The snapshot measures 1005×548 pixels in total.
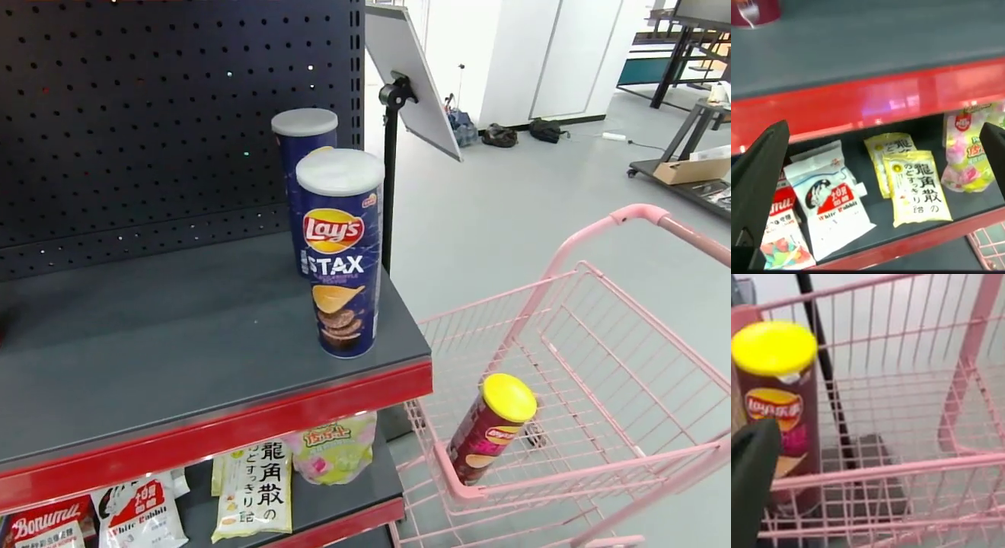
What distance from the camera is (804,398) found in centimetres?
41.3

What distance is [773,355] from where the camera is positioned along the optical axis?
387 mm

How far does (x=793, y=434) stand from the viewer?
1.418 ft

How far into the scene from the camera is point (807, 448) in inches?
17.94

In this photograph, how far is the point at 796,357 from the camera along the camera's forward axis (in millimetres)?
384

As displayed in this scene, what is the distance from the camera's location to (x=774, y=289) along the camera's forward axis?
201.3 cm

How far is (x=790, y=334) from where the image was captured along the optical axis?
0.407 meters
